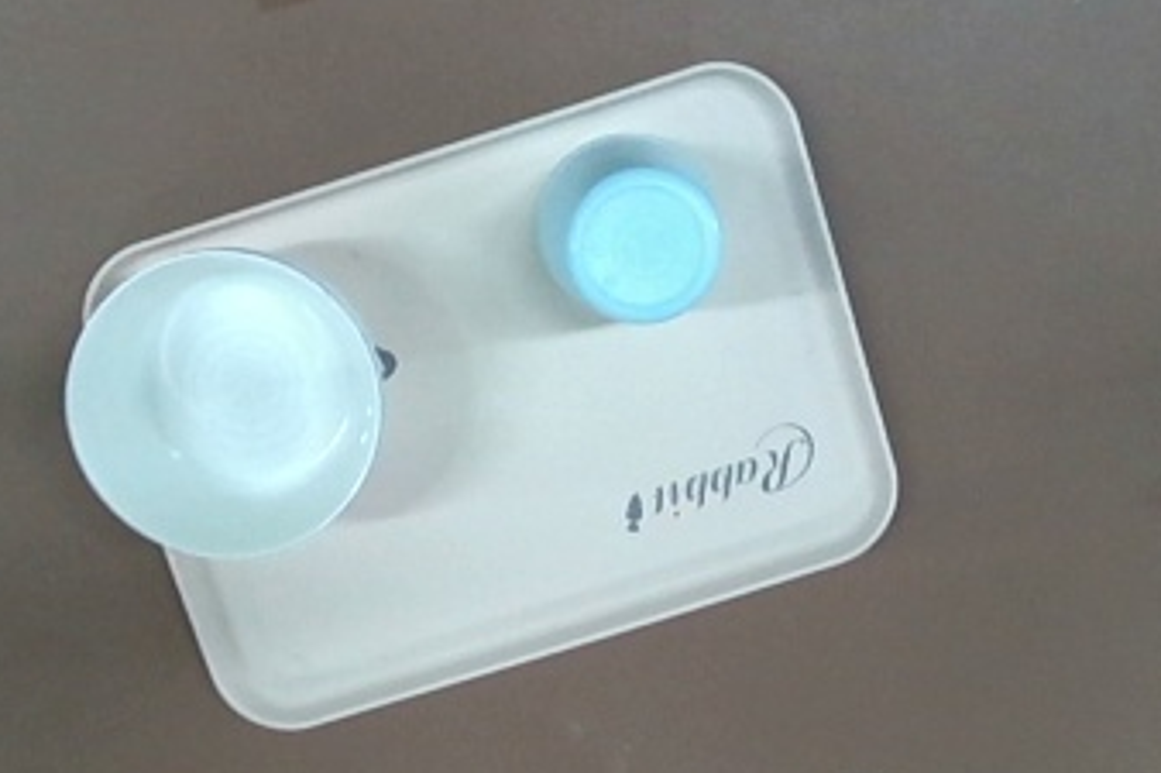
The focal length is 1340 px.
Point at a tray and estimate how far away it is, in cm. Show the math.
Position in the image: (582, 482)
Edges: (423, 157), (578, 645)
Apparent size = sqrt((578 - 423)**2 + (645 - 157)**2) = 512 px
Physical size ~ 22.1 cm
Distance = focal length * physical size / apparent size = 1340 * 22.1 / 512 = 57.8 cm
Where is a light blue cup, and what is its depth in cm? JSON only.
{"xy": [630, 225], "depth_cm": 47.4}
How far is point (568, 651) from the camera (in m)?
0.585
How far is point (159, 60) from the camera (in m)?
0.543
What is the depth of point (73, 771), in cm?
58.8
